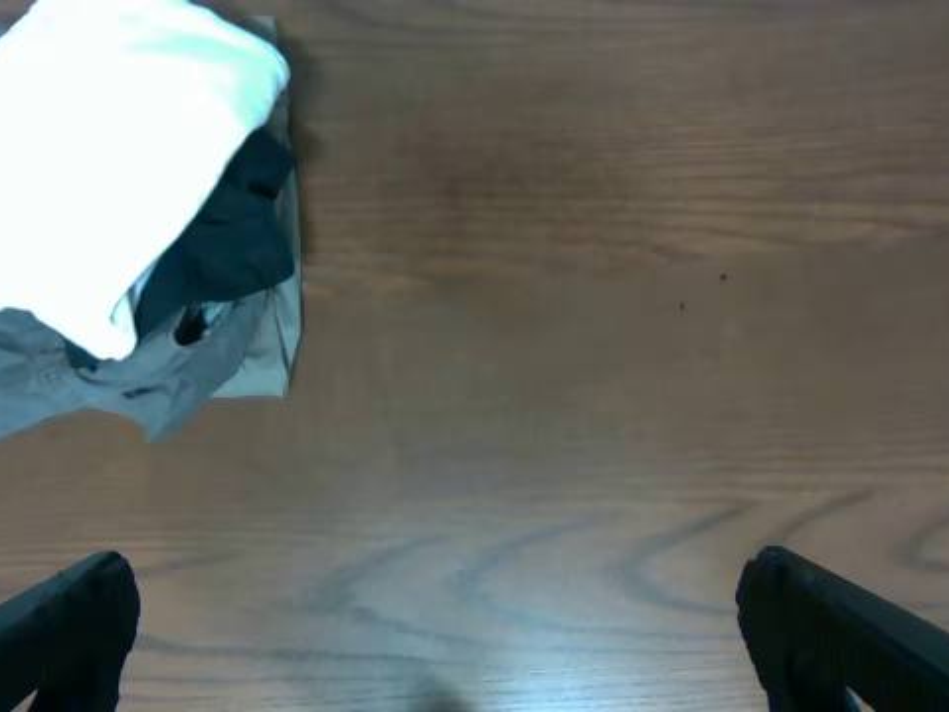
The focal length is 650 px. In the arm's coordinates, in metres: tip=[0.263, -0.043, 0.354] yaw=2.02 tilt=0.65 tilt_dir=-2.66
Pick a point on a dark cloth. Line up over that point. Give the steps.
Dark cloth: pixel (226, 260)
Spot straight below the gripper: (446, 506)
Error right in the picture: about -0.138 m
Error up in the picture: about 0.151 m
Picture right, in the arm's axes = (cos(yaw), sin(yaw)) = (cos(2.02), sin(2.02)) = (-0.434, 0.901)
Picture up, in the arm's axes = (-sin(yaw), cos(yaw)) = (-0.901, -0.434)
Move = error right * picture right + error up * picture up = -0.138 * (-0.434, 0.901) + 0.151 * (-0.901, -0.434) = (-0.076, -0.190) m
Target = tip + move = (0.263, -0.043) + (-0.076, -0.190) = (0.187, -0.233) m
Length of the move = sqrt((-0.076)^2 + (-0.190)^2) = 0.205 m
Lined up before the move (within 0.02 m)? 0.205 >= 0.02, so no
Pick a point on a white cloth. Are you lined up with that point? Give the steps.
White cloth: pixel (32, 194)
Spot straight below the gripper: (446, 506)
Error right in the picture: about -0.235 m
Error up in the picture: about 0.173 m
Picture right, in the arm's axes = (cos(yaw), sin(yaw)) = (cos(2.02), sin(2.02)) = (-0.434, 0.901)
Picture up, in the arm's axes = (-sin(yaw), cos(yaw)) = (-0.901, -0.434)
Move = error right * picture right + error up * picture up = -0.235 * (-0.434, 0.901) + 0.173 * (-0.901, -0.434) = (-0.054, -0.287) m
Target = tip + move = (0.263, -0.043) + (-0.054, -0.287) = (0.209, -0.330) m
Length of the move = sqrt((-0.054)^2 + (-0.287)^2) = 0.292 m
Lined up (within 0.02 m)? 0.292 >= 0.02, so no
